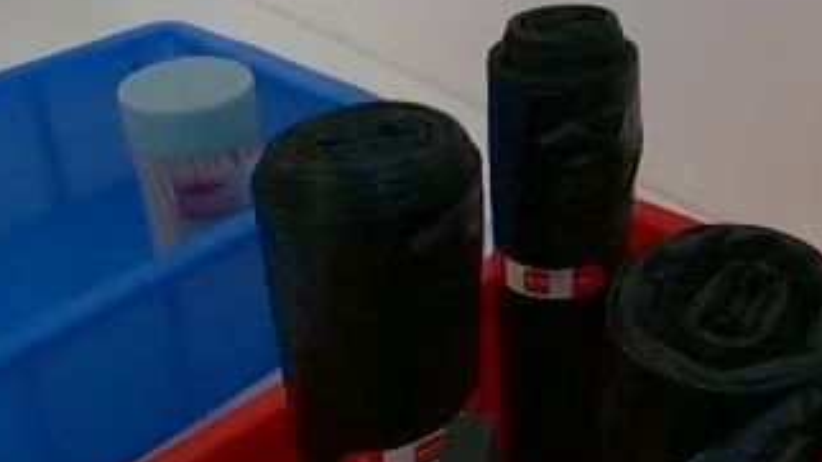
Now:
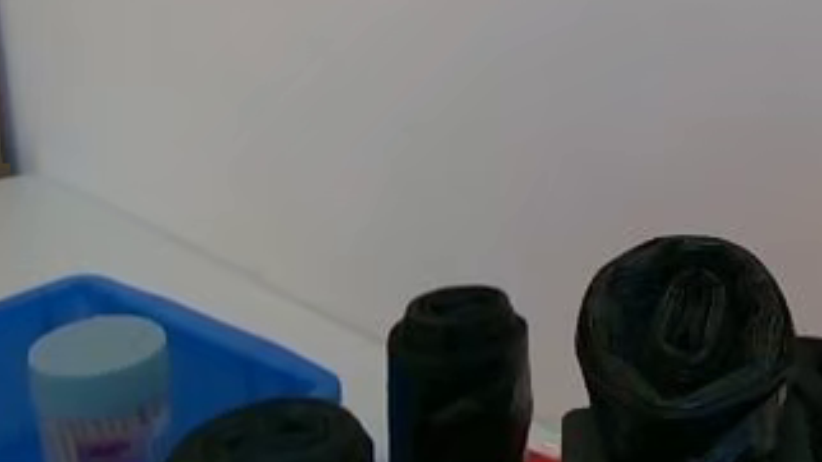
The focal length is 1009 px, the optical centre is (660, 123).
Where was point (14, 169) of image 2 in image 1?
out of view
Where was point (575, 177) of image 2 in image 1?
out of view
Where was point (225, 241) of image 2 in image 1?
out of view
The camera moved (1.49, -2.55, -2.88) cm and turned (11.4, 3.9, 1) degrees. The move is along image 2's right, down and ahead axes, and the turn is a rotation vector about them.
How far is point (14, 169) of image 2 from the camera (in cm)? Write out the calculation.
Same point in image 1: out of view, so can't triangulate
Depth ≈ 82.4 cm
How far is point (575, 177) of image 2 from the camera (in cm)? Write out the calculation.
Same point in image 1: out of view, so can't triangulate
Depth ≈ 47.7 cm
